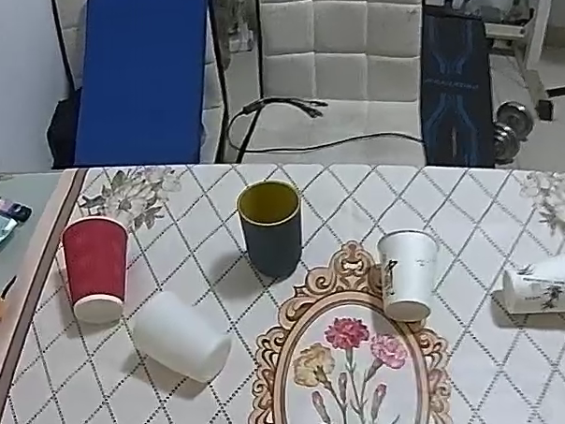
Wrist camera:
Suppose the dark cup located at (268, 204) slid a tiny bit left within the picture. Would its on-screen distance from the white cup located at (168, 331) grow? no
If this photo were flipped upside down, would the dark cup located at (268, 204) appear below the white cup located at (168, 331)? yes
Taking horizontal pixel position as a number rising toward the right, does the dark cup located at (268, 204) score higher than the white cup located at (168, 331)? yes
